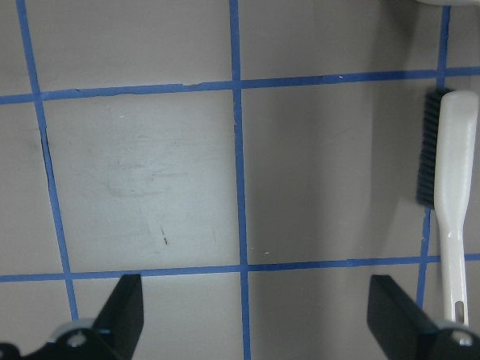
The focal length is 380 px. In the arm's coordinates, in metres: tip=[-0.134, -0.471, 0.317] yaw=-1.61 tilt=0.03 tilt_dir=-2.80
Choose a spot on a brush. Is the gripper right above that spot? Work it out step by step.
Brush: at (448, 202)
Spot straight below the gripper: (240, 163)
Offset right in the picture: about 0.231 m
Offset up in the picture: about -0.038 m
Picture right, in the arm's axes = (cos(yaw), sin(yaw)) = (cos(-1.61), sin(-1.61)) = (-0.039, -0.999)
Picture up, in the arm's axes = (-sin(yaw), cos(yaw)) = (0.999, -0.039)
Move = offset right * picture right + offset up * picture up = 0.231 * (-0.039, -0.999) + (-0.038) * (0.999, -0.039) = (-0.047, -0.229) m
New position = tip + move = (-0.134, -0.471) + (-0.047, -0.229) = (-0.181, -0.700) m
Distance to move = sqrt((-0.047)^2 + (-0.229)^2) = 0.234 m
Lined up (within 0.02 m)? 0.234 >= 0.02, so no
